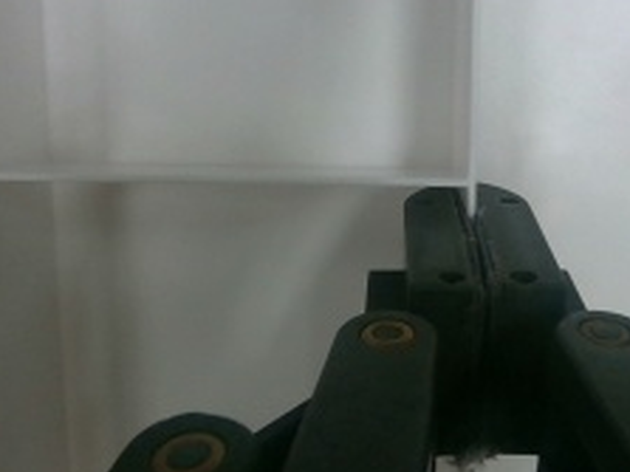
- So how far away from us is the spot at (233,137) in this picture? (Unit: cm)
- 16.6 cm
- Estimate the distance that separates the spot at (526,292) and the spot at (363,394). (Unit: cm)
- 2.9 cm
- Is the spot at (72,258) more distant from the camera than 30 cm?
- no
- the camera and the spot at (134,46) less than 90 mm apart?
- no
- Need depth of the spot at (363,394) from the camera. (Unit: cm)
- 6.5 cm
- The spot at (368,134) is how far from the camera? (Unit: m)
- 0.160 m
